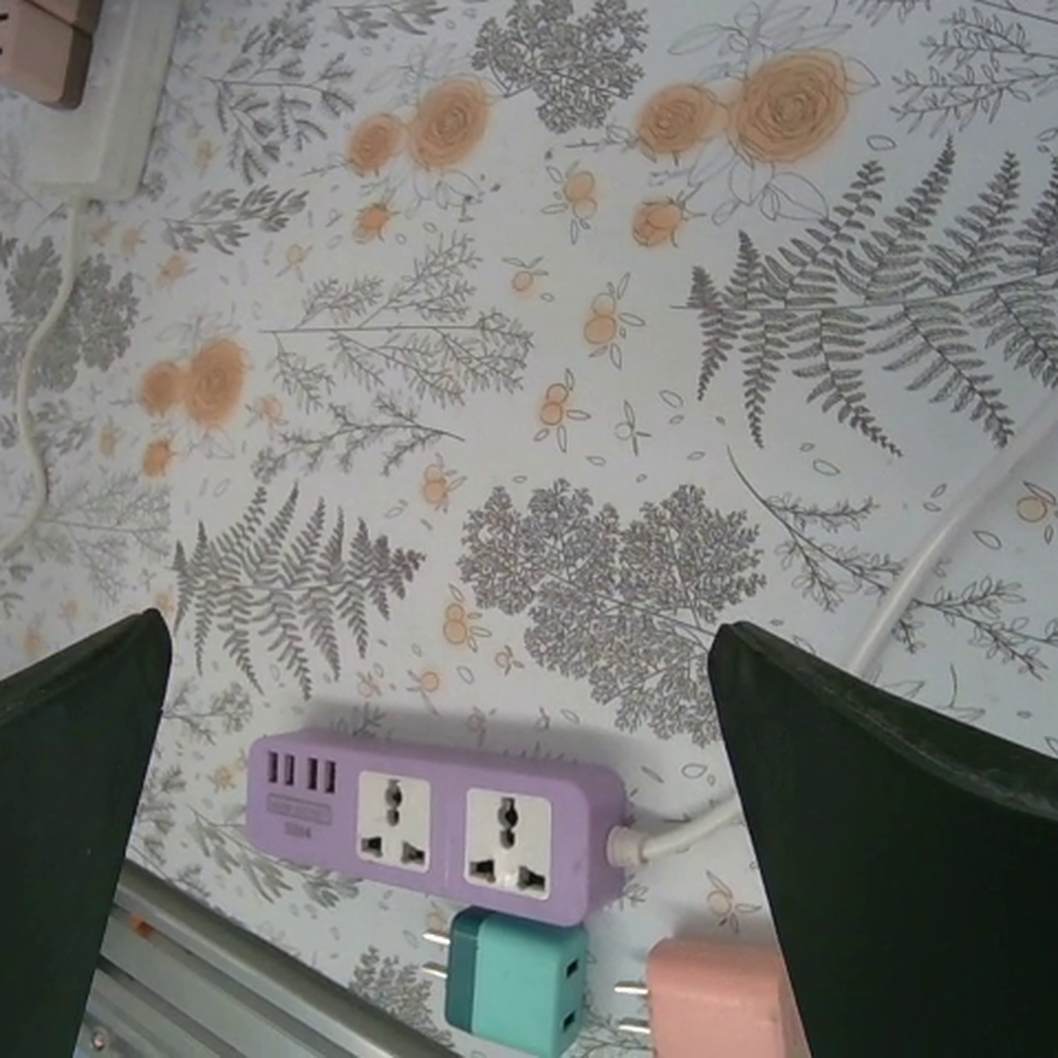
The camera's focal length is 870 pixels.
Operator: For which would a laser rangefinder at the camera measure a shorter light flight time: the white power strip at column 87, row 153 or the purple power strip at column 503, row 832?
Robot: the purple power strip
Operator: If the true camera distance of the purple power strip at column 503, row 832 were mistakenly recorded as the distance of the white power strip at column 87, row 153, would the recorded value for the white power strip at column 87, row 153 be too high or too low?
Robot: too low
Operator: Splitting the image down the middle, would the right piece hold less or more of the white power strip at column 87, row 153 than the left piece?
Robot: less
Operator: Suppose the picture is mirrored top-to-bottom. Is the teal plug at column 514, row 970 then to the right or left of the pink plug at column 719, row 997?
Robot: left
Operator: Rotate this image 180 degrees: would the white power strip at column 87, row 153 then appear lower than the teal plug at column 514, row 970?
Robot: yes
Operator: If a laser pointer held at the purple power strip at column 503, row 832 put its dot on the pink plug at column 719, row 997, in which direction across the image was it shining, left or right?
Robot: right
